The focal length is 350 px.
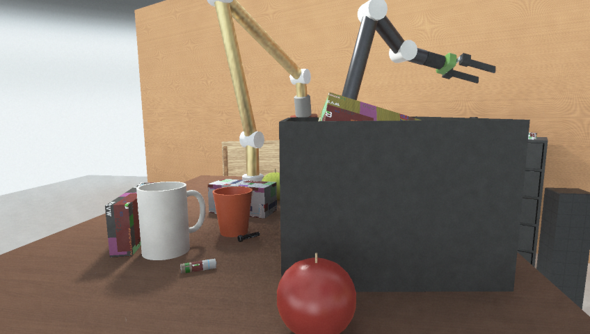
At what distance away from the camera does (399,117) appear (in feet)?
1.888

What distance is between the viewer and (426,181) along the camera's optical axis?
0.425m

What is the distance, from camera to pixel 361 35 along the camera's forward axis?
947 mm

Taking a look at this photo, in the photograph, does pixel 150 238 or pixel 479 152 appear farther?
pixel 150 238

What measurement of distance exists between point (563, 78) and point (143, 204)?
2771 mm

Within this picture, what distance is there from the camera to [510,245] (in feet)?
1.434

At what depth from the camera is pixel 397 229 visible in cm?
43.5

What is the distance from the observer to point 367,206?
431mm

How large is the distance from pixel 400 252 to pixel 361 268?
0.174ft

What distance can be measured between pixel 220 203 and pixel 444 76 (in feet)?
2.846

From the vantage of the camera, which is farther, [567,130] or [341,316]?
[567,130]

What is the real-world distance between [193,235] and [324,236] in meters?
0.326

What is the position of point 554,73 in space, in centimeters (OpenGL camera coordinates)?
(175.0, 63.2, -233.4)

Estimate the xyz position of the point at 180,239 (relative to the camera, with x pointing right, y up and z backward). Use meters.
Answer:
(-0.187, -0.118, -0.564)

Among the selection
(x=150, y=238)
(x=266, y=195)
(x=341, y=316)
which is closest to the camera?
(x=341, y=316)

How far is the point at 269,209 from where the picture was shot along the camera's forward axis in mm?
786

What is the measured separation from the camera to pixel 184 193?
22.43 inches
